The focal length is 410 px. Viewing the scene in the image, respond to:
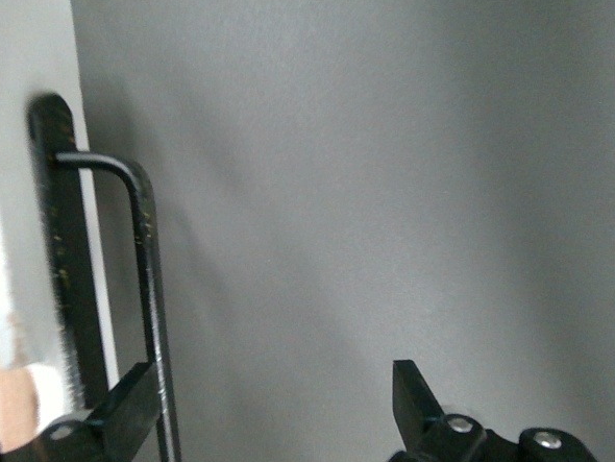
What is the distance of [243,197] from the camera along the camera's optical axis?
29.1 centimetres

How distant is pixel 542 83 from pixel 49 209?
12.36 inches

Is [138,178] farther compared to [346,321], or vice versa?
[346,321]

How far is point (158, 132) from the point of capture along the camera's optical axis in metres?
0.277

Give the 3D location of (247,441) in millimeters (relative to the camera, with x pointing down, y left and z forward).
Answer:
(177, 51, 336)

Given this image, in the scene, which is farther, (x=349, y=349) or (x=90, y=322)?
(x=349, y=349)

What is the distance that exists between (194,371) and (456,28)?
318mm

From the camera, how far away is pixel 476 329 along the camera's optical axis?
0.328m

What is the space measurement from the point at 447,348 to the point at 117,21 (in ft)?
1.117

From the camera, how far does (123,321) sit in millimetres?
305

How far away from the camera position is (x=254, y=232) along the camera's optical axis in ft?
0.975

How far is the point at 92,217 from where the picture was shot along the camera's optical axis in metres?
0.169

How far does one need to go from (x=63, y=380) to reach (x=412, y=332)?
0.250 meters

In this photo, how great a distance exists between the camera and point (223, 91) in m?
0.274

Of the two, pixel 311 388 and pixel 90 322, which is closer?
pixel 90 322

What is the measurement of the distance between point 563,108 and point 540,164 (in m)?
0.041

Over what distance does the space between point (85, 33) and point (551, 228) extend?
14.22 inches

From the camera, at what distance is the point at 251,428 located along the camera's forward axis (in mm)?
333

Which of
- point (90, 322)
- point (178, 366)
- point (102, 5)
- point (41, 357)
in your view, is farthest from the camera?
point (178, 366)

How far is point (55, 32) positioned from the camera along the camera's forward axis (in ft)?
0.500

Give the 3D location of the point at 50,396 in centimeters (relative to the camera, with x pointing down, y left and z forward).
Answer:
(6.2, 9.6, 14.8)

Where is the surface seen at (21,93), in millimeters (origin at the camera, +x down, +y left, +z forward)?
(-45, 94, 130)

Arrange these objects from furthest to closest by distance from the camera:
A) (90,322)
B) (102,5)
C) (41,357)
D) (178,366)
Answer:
(178,366)
(102,5)
(90,322)
(41,357)
